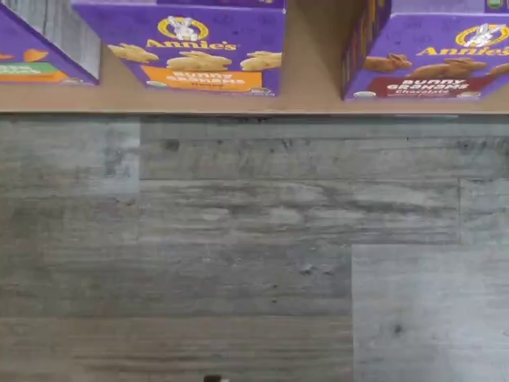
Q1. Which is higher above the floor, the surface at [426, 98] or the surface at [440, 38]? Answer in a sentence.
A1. The surface at [440, 38] is higher.

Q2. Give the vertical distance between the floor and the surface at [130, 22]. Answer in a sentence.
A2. It's 24.3 cm up.

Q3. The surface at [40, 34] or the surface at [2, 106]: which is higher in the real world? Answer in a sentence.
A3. The surface at [40, 34] is higher.

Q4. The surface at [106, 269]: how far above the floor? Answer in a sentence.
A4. It's 0.0 cm up.

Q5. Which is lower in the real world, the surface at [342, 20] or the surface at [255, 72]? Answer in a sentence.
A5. The surface at [342, 20] is lower.

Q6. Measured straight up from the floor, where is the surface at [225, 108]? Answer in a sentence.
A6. Its height is 6.6 cm.

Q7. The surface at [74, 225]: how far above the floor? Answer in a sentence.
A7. Its height is 0.0 cm.

